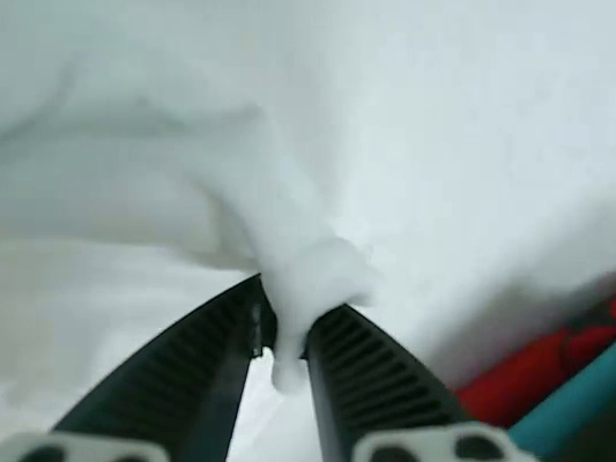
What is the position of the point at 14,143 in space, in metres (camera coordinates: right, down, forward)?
(-0.088, -0.026, 0.156)

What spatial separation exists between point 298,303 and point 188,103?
0.07 m

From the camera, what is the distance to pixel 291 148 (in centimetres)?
16.8

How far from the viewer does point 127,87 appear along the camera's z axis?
153 millimetres

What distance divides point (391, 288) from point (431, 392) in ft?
0.32

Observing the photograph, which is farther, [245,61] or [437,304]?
[437,304]

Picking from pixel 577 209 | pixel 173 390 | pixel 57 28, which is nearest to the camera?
pixel 173 390

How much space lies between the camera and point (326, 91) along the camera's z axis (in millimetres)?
163

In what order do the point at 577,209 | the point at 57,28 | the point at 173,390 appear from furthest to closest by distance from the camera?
the point at 577,209 > the point at 57,28 > the point at 173,390

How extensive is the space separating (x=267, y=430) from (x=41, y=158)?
5.04 inches

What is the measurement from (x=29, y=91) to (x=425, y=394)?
0.14 meters

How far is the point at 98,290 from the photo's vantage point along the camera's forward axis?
174 mm

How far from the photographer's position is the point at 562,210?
0.18 meters

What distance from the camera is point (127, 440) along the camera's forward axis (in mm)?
79

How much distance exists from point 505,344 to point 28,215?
0.563ft

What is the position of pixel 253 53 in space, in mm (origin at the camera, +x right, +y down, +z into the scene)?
(-17, -54, 158)

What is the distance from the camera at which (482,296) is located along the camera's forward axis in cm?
19.1

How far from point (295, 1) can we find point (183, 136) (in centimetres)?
5.2

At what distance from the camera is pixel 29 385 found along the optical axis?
183 mm

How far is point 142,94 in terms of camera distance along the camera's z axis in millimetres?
154

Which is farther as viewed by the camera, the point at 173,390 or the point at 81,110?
the point at 81,110

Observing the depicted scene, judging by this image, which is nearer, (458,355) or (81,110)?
(81,110)

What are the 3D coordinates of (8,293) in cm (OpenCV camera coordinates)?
(-9.9, 2.1, 17.3)
